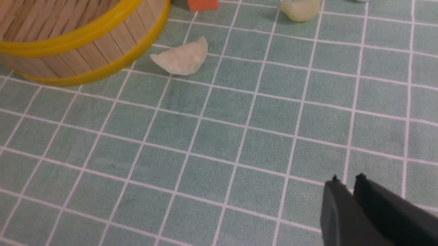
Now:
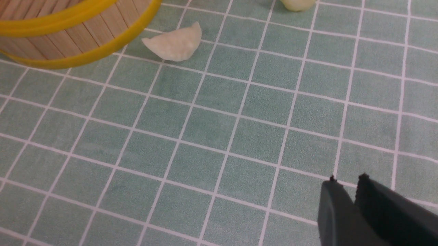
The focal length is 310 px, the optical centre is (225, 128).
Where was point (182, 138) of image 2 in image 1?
[192, 151]
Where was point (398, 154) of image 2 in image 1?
[407, 161]
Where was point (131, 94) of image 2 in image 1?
[141, 108]
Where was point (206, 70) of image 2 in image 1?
[213, 83]
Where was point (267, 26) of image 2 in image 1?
[271, 38]
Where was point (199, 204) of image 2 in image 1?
[209, 215]
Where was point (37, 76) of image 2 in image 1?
[50, 93]
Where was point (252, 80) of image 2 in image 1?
[259, 91]
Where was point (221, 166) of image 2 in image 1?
[230, 178]
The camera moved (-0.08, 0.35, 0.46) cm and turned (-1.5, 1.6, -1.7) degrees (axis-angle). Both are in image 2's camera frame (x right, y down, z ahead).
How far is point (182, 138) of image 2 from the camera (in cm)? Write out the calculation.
Same point in image 1: (192, 151)
Lens distortion: small
Without the rotation = (192, 151) rotated by (1.5, -1.6, 1.7) degrees = (183, 142)
Shift in y = 142 − 138 = 4 px, too small to triangulate
Depth ≈ 30.3 cm
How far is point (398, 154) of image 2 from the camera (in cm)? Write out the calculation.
Same point in image 1: (407, 161)
Lens distortion: small
Without the rotation = (407, 161) rotated by (1.5, -1.6, 1.7) degrees = (394, 158)
Shift in x = 394 − 398 = -4 px, too small to triangulate
Depth ≈ 27.7 cm
